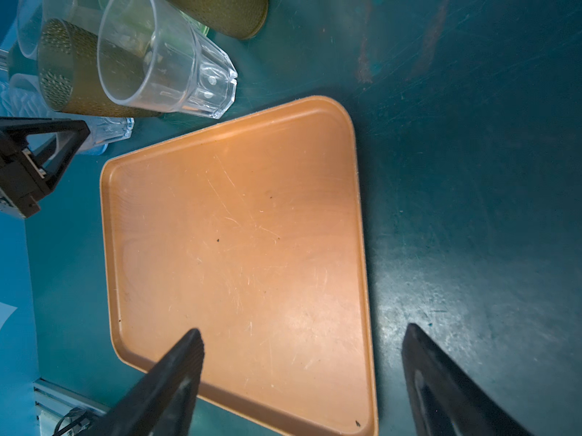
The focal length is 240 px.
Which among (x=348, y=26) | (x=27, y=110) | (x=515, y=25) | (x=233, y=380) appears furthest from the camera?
(x=27, y=110)

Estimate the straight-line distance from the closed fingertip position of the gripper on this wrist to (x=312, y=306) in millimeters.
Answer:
124

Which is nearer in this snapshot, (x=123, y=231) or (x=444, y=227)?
(x=444, y=227)

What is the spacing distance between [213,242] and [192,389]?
18.9 cm

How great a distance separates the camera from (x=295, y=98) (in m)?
0.21

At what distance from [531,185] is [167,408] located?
0.20 meters

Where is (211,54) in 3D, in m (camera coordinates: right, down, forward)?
(-0.071, -0.138, 0.213)

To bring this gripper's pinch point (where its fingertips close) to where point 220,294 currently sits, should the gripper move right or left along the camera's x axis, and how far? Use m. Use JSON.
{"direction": "left", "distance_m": 0.076}

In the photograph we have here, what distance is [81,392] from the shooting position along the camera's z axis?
48.0 centimetres

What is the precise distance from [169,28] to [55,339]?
0.64m

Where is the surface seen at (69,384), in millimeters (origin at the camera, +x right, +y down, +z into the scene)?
(-424, 296, 504)

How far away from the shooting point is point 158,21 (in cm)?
16.4

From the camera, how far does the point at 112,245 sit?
0.38m

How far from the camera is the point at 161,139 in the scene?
1.019 ft

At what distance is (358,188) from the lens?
17.9 cm

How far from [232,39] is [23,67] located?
62.6 cm

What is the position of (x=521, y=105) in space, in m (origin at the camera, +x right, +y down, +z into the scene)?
(0.138, -0.063, 0.139)

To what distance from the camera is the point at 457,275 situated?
0.16m

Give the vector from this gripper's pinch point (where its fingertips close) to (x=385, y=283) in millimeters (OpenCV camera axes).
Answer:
(70, 2, 90)

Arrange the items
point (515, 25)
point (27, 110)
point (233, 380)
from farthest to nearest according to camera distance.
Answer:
point (27, 110), point (233, 380), point (515, 25)

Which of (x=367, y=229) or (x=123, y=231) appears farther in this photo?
(x=123, y=231)

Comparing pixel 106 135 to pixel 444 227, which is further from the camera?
pixel 106 135

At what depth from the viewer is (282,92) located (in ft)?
0.72

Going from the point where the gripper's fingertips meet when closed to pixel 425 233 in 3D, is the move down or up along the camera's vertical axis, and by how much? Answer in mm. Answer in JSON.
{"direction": "up", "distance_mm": 34}

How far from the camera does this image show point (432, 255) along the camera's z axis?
6.70 inches

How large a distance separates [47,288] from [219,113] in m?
0.57

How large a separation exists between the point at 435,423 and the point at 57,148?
35.1 centimetres
